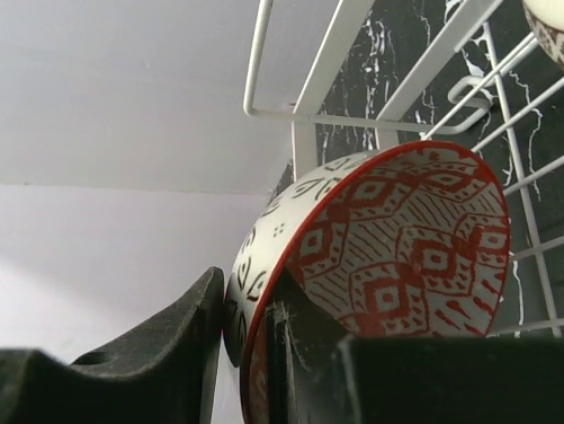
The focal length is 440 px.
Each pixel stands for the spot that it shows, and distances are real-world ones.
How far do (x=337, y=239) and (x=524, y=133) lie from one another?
0.424 ft

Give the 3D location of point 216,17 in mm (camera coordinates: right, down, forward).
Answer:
(-74, -219, 503)

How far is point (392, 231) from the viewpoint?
0.179 meters

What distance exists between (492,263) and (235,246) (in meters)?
0.806

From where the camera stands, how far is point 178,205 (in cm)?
96.2

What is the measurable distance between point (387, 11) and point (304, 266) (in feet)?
1.049

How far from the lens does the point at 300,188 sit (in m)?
0.138

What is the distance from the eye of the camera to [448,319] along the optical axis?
0.611ft

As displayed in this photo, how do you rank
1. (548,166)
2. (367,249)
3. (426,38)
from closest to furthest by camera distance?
(367,249)
(548,166)
(426,38)

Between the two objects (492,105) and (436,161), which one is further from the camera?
(492,105)

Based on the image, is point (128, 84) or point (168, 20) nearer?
point (168, 20)

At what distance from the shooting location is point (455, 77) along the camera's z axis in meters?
0.294

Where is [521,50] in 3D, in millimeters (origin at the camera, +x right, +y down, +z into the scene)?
(124, -83, 233)

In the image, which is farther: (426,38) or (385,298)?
(426,38)

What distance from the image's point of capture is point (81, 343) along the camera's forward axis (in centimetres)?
84.2

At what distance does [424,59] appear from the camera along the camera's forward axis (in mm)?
222

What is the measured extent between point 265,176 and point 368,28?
48.0 cm

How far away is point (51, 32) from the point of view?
51.9 cm

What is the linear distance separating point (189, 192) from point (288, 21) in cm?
53.7

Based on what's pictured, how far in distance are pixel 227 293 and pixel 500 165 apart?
0.184 metres

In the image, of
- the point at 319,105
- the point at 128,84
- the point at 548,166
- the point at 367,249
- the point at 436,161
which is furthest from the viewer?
the point at 128,84

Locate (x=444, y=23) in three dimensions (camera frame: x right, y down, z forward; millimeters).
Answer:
(112, -130, 312)

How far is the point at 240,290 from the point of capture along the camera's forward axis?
127 mm
